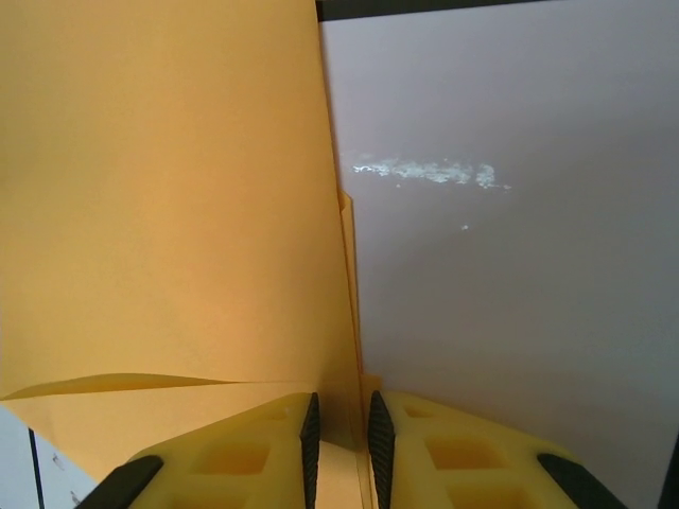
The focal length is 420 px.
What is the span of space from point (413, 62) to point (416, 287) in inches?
1.66

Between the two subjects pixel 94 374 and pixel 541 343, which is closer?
pixel 541 343

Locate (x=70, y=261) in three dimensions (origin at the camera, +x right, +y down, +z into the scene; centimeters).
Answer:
(-7.8, 0.1, 12.1)

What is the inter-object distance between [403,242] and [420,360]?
0.081 feet

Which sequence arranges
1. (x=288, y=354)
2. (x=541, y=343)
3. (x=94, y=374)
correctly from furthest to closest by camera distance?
(x=94, y=374), (x=288, y=354), (x=541, y=343)

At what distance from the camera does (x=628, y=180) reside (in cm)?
6.4

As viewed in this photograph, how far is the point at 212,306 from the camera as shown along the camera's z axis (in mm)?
101

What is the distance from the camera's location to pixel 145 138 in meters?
0.098

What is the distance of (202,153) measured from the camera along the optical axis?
0.304 feet

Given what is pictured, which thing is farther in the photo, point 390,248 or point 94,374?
point 94,374

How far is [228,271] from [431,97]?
5.7cm

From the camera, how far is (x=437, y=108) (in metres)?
0.075

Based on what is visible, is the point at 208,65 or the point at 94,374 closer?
the point at 208,65

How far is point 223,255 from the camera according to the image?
0.096 m

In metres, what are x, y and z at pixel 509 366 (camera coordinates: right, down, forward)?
(0.032, 0.020, 0.078)

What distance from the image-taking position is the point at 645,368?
0.068 meters

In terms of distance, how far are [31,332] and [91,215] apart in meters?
0.058

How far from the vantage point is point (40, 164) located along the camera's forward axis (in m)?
0.117

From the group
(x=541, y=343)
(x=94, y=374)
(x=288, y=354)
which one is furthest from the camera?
(x=94, y=374)

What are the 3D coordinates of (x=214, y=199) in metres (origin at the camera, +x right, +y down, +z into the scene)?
(-0.028, -0.013, 0.094)

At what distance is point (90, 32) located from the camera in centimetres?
9.7

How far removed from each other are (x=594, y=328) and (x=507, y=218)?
0.077ft

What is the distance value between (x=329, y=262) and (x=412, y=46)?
0.044 m
